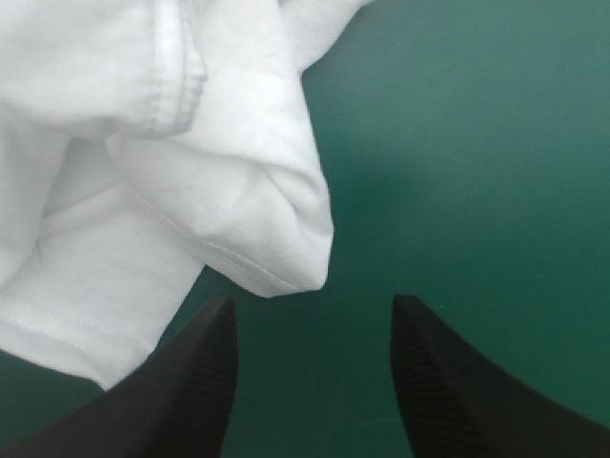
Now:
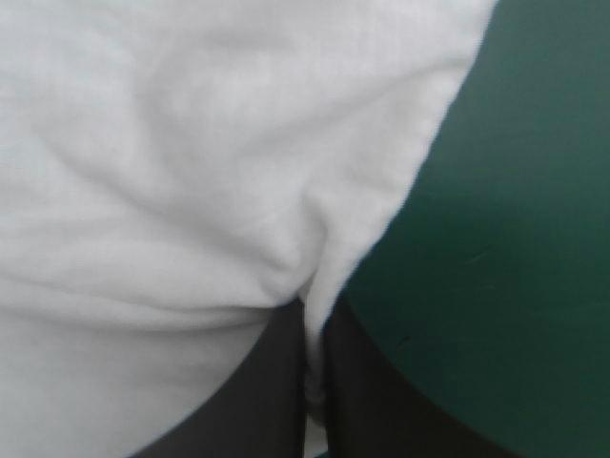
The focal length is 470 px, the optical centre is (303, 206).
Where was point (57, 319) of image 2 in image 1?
out of view
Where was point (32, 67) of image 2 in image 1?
out of view
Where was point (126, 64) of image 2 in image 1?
out of view
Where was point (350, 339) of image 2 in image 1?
on the gripper
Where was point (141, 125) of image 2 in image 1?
out of view
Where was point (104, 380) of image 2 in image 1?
out of view
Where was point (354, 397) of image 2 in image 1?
on the gripper
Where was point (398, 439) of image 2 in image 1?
on the gripper
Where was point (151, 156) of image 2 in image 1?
out of view
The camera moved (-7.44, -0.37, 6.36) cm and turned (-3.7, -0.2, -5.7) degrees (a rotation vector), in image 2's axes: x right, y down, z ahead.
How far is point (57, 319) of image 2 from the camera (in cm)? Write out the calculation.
Same point in image 1: out of view, so can't triangulate
Depth ≈ 11.5 cm
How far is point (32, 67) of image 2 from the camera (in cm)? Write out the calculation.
Same point in image 1: out of view, so can't triangulate
Depth ≈ 9.9 cm
